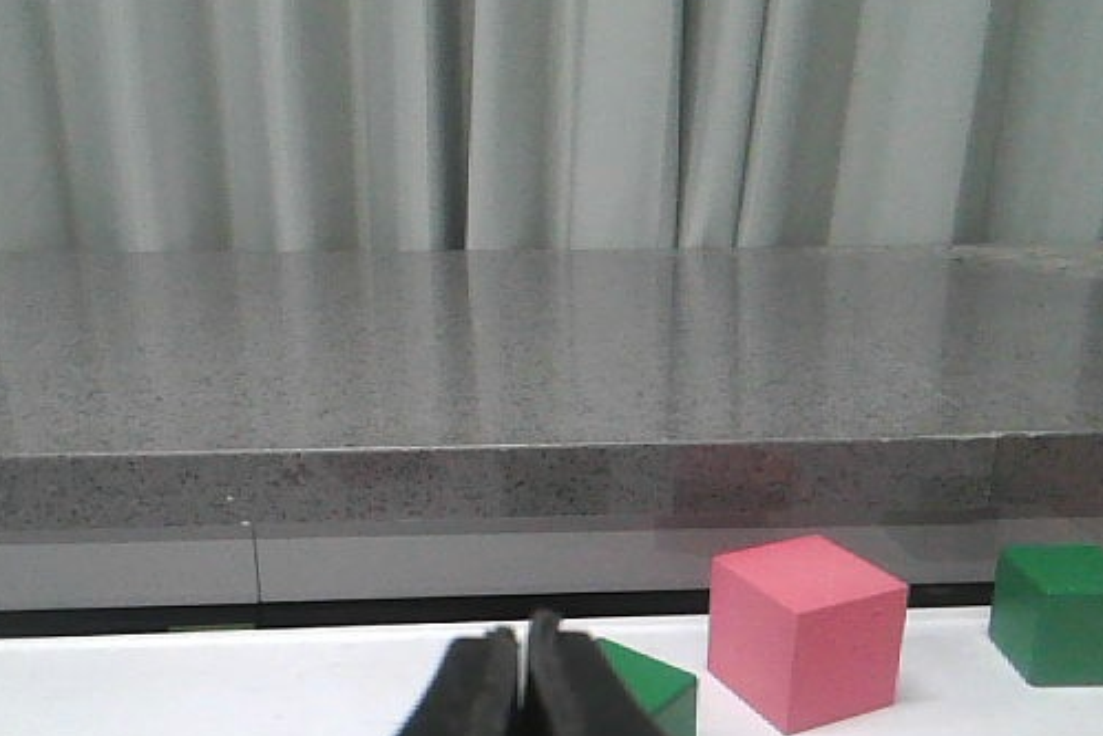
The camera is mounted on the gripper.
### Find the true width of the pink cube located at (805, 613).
Approximately 8.1 centimeters.

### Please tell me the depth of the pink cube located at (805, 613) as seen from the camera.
Approximately 44.5 centimeters.

